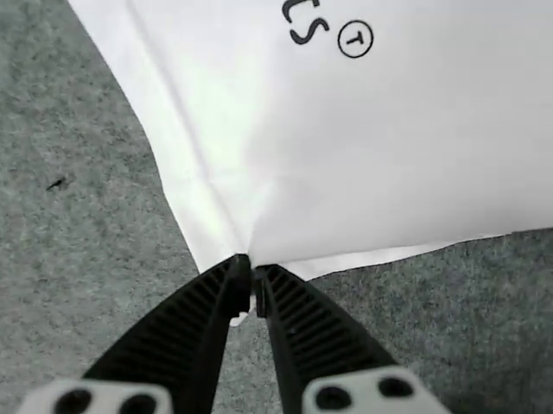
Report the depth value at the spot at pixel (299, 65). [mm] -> Its depth is about 134 mm.
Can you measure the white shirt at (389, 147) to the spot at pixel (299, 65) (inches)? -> That's roughly 1.7 in.
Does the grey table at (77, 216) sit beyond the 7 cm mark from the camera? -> Yes.
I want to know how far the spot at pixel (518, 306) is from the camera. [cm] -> 16.2 cm, roughly.
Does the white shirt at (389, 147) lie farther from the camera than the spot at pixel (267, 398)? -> No.
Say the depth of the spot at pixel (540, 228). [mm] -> Estimated at 148 mm.
